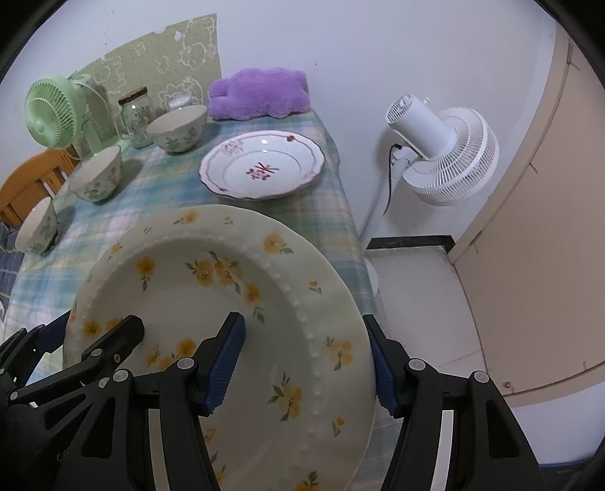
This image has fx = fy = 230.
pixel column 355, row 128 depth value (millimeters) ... 579
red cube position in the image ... Red cube not visible
